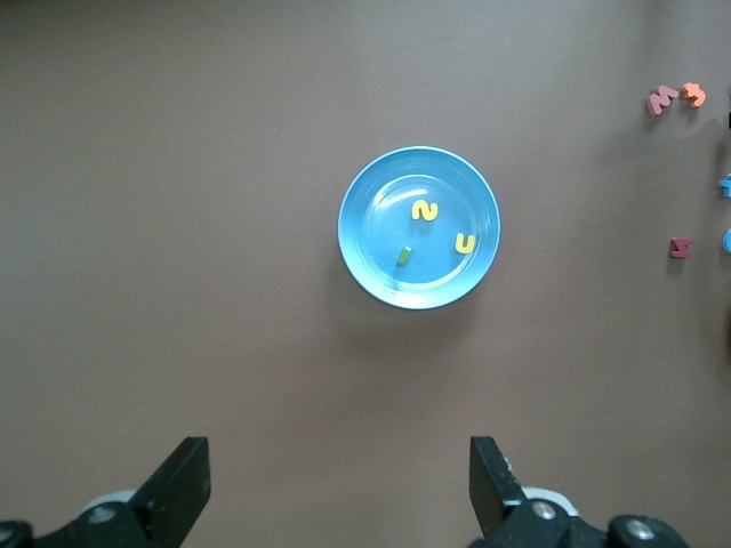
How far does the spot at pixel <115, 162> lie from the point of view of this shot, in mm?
around 554 millimetres
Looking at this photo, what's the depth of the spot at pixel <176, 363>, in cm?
around 58.1 centimetres
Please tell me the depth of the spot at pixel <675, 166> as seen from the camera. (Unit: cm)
around 55.6 centimetres
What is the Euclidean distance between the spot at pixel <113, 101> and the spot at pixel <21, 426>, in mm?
around 448 millimetres
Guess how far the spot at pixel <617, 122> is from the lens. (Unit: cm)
around 55.1 centimetres
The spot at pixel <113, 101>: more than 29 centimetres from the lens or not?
yes
